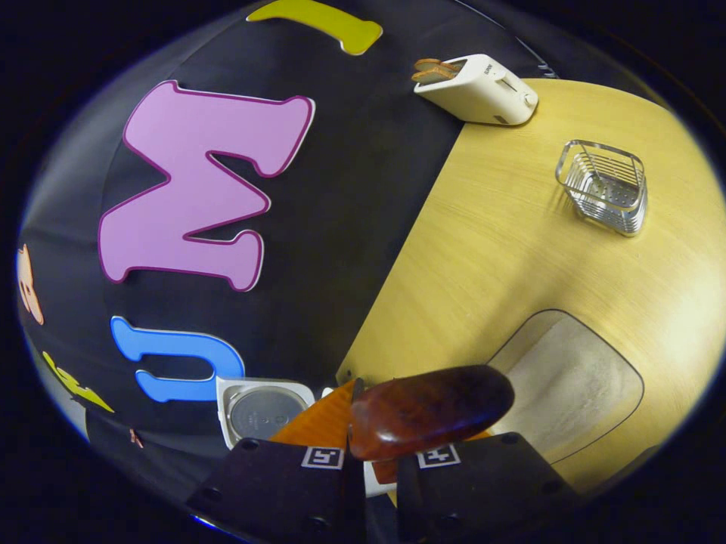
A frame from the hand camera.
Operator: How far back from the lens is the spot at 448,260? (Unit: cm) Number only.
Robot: 47.2
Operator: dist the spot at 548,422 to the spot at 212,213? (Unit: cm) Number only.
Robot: 57.2
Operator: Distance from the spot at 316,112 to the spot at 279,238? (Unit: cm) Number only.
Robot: 24.2
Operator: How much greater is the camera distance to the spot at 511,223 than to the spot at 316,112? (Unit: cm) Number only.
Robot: 5.0
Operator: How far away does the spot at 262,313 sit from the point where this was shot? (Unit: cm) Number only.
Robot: 42.8
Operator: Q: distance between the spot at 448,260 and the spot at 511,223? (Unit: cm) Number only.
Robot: 16.0
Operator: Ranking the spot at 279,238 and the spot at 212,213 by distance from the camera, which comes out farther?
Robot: spot at 279,238
